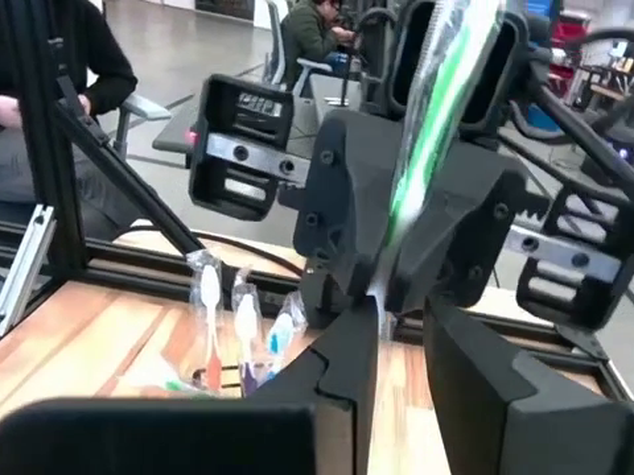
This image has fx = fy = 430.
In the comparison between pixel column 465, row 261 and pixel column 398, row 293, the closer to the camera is pixel column 398, row 293.
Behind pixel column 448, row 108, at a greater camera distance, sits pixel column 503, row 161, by 5 centimetres.
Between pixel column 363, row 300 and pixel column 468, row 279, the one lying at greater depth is pixel column 468, row 279.
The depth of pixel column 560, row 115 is 16 centimetres.
